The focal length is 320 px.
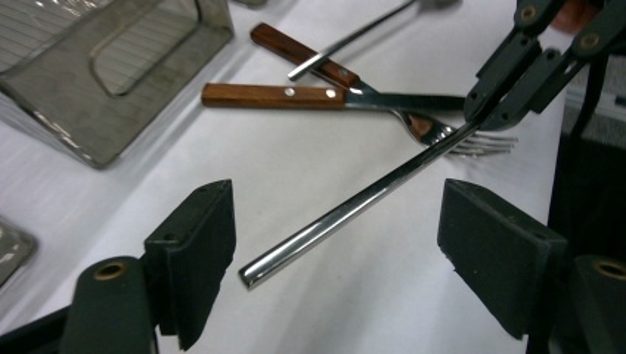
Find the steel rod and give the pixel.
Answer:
(355, 205)

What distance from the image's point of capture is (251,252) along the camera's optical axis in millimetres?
169

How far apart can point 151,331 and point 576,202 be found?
11.84 inches

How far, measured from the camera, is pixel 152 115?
0.21 m

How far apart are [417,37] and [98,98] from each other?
226 mm

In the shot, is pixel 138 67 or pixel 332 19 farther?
pixel 332 19

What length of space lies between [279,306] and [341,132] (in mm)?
111

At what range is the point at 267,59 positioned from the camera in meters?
0.24

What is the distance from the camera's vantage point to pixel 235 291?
159 millimetres

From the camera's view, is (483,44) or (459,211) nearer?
(459,211)

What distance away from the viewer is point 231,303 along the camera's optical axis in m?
0.16

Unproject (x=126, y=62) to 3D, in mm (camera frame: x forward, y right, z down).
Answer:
(179, -104, -64)

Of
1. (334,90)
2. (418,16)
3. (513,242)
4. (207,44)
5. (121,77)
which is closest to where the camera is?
(513,242)

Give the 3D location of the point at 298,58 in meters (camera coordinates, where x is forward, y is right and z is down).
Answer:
(0.233, -0.009, -0.087)

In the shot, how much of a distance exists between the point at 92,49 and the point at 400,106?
0.573 feet

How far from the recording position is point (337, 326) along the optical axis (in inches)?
5.87

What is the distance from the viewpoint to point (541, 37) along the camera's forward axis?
24.7 cm

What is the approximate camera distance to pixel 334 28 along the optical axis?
10.28 inches
